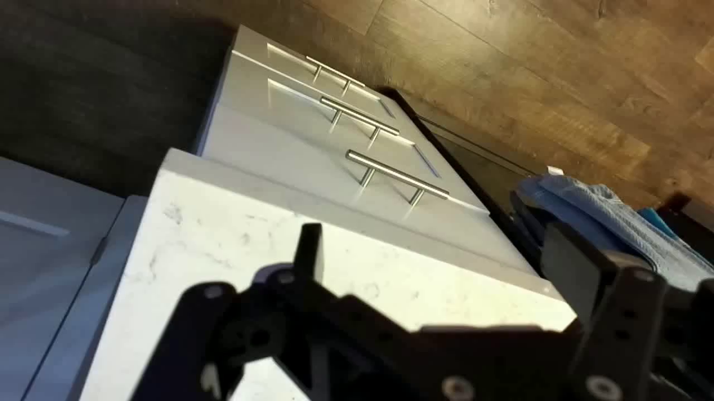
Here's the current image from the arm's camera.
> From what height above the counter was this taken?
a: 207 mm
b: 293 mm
b
